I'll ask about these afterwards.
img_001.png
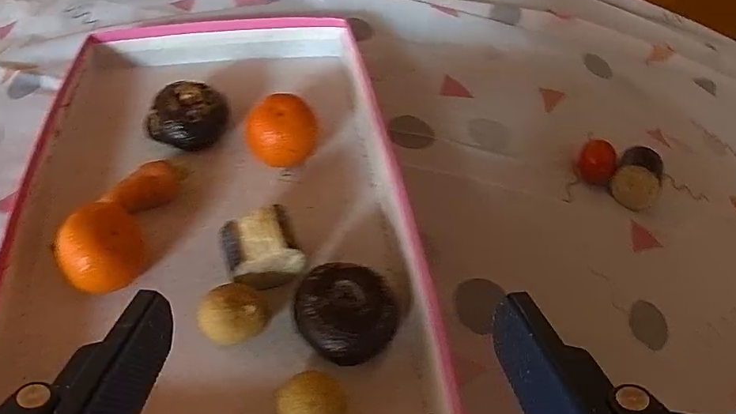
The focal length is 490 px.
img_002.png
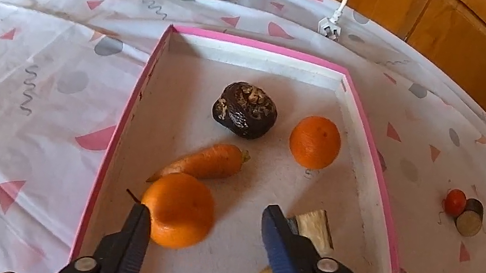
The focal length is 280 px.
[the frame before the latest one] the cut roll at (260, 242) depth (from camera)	198 mm
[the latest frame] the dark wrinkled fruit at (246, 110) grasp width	45 mm
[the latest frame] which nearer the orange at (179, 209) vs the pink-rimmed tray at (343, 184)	The orange
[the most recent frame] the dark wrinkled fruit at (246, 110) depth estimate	200 mm
